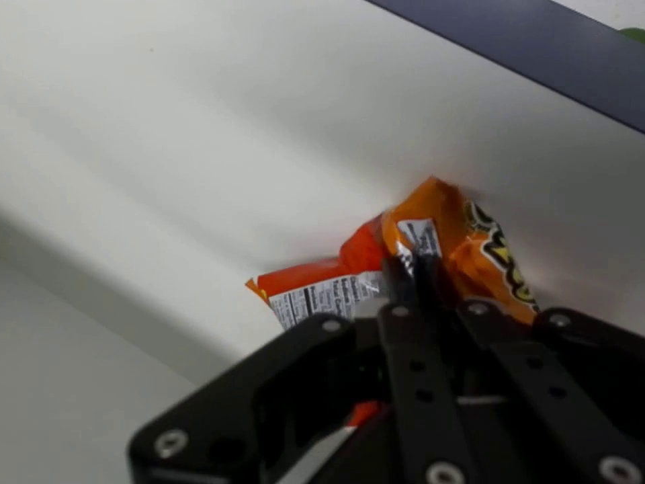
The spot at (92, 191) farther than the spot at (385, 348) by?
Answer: 7.1 inches.
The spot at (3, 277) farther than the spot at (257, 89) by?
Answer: 9.3 inches.
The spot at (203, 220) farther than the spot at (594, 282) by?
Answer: 3.3 inches.
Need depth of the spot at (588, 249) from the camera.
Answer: 6.3 inches.
